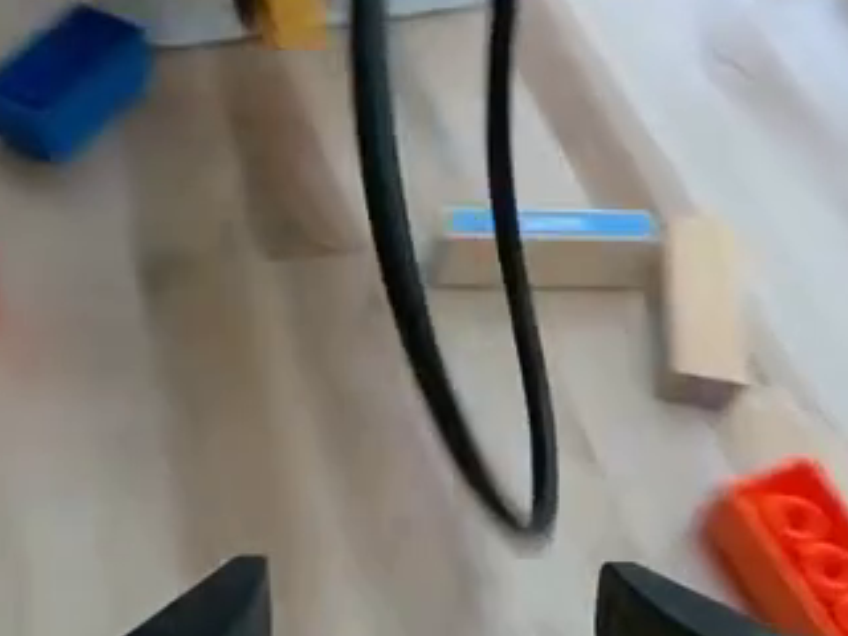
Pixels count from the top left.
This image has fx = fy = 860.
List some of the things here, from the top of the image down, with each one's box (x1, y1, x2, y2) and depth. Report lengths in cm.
- wooden block: [429, 207, 660, 289], 29.3 cm
- wooden block: [655, 217, 750, 408], 28.5 cm

